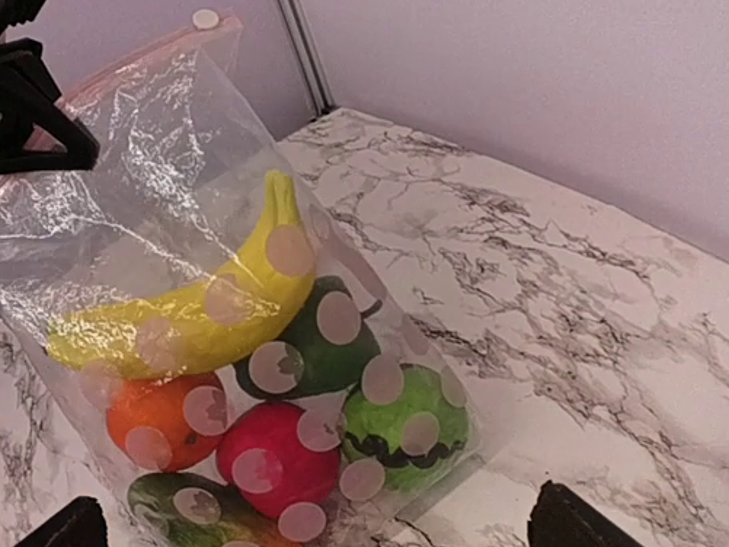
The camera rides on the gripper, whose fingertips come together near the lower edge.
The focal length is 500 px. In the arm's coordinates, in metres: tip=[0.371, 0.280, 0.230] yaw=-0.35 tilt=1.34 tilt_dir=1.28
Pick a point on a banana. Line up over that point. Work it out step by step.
Banana: at (208, 323)
Going straight down, the gripper lands: below the picture
Error right in the picture ≈ -0.069 m
Error up in the picture ≈ 0.133 m
Picture right, in the arm's axes = (cos(yaw), sin(yaw)) = (cos(-0.35), sin(-0.35)) = (0.939, -0.343)
Picture up, in the arm's axes = (-sin(yaw), cos(yaw)) = (0.343, 0.939)
Move = error right × picture right + error up × picture up = -0.069 × (0.939, -0.343) + 0.133 × (0.343, 0.939) = (-0.019, 0.149) m
Goal = tip + move = (0.371, 0.280) + (-0.019, 0.149) = (0.352, 0.429) m
Distance to move = √((-0.019)² + 0.149²) = 0.150 m
Lined up before moving (within 0.02 m)? 0.150 ≥ 0.02, so no
